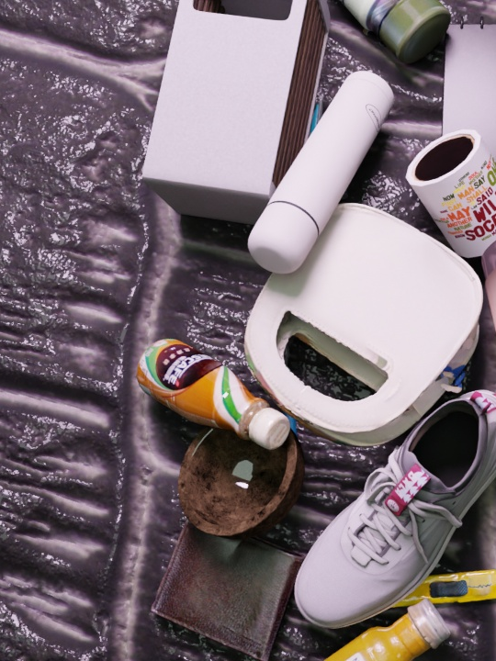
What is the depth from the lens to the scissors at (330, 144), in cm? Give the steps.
Opposite edges: (345, 93), (330, 211)
Actual size across the view ≈ 11.8 cm
Size in the image = √((345 - 330)² + (211 - 93)²) = 119 px
Focal length ≈ 840 px
Distance from the camera = focal length × actual size / size in the image = 840 × 11.8 / 119 = 83.3 cm
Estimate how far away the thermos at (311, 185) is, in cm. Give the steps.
Opposite edges: (379, 75), (263, 268)
Actual size across the view ≈ 20.2 cm
Size in the image = √((379 - 263)² + (268 - 75)²) = 225 px
Distance from the camera = focal length × actual size / size in the image = 840 × 20.2 / 225 = 75.4 cm
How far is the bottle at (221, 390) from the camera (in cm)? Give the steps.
Opposite edges: (142, 354), (286, 440)
Actual size across the view ≈ 15.1 cm
Size in the image = √((286 - 142)² + (440 - 354)²) = 168 px
Distance from the camera = focal length × actual size / size in the image = 840 × 15.1 / 168 = 75.5 cm
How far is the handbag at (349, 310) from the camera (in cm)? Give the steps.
Opposite edges: (445, 245), (284, 411)
Actual size across the view ≈ 20.9 cm
Size in the image = √((445 - 284)² + (411 - 245)²) = 231 px
Distance from the camera = focal length × actual size / size in the image = 840 × 20.9 / 231 = 76.0 cm
